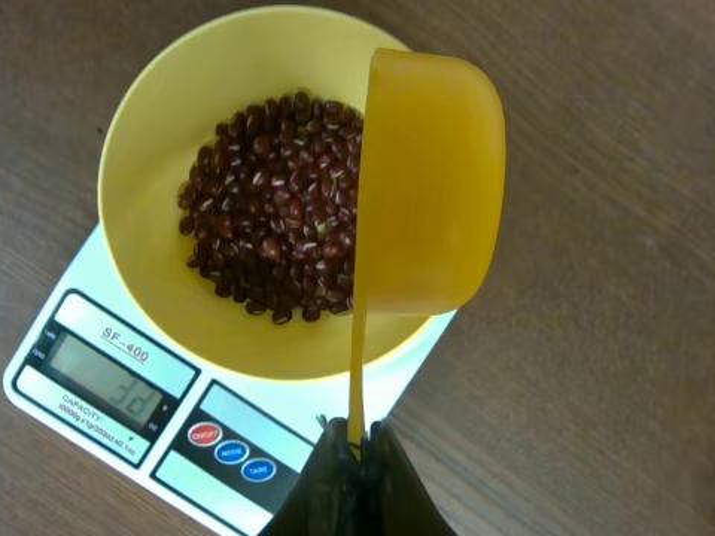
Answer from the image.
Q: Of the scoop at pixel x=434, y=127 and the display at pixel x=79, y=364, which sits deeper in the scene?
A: The display
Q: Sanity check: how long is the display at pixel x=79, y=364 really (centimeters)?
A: 5.1 cm
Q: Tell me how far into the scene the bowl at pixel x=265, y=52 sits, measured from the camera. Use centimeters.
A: 16.7 cm
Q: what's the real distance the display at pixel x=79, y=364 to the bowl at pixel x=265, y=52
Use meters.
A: 0.155 m
